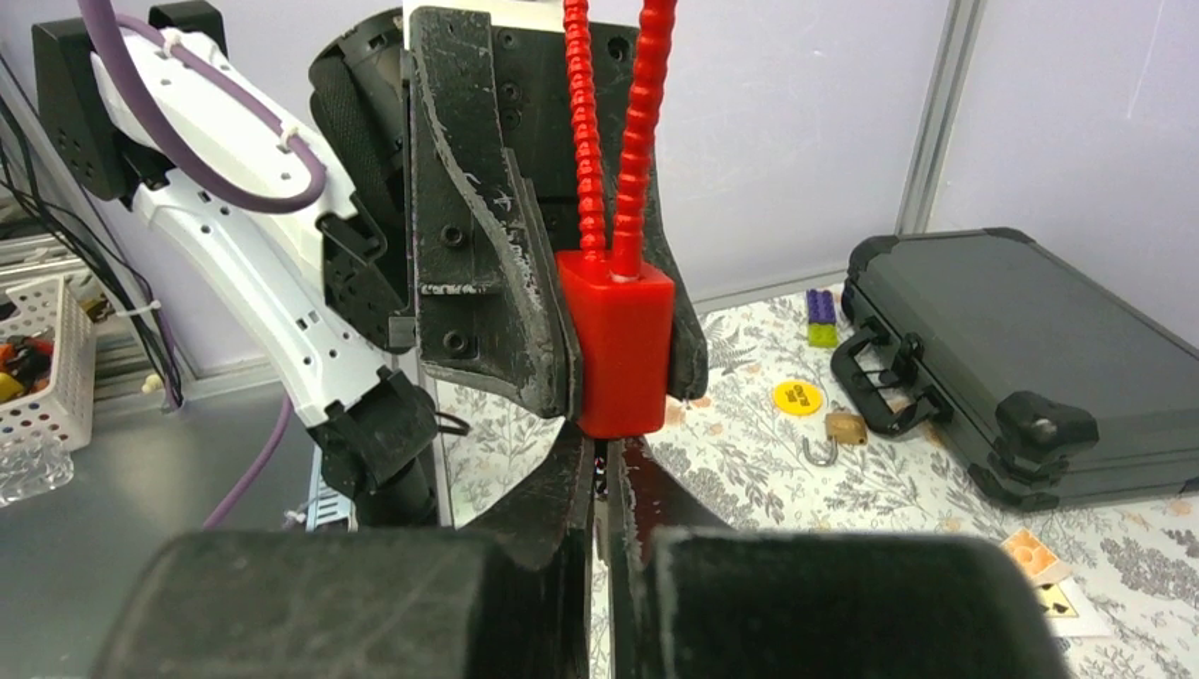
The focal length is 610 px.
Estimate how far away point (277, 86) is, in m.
0.604
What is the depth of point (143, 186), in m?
0.388
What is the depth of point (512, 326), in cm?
13.0
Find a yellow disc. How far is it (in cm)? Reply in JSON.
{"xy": [796, 396], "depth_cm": 64.9}
